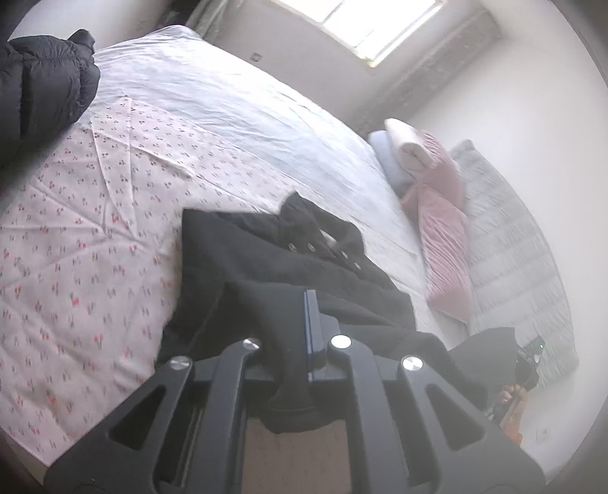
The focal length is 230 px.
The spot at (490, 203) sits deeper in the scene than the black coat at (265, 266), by 66.3 centimetres.
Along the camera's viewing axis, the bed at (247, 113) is 69.8 centimetres out.
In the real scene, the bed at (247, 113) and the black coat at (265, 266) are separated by 60.4 centimetres, point to point.
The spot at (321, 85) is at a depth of 192.3 centimetres.
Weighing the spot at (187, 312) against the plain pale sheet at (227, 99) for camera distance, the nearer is the spot at (187, 312).
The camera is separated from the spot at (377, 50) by 168.5 centimetres.
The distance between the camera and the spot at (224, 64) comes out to 85.5 centimetres.
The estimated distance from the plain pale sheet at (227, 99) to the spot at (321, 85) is 171.0 centimetres.
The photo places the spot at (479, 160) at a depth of 115.9 centimetres.
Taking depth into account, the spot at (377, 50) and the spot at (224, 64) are 183.3 centimetres apart.
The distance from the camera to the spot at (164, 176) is 36.5 centimetres.
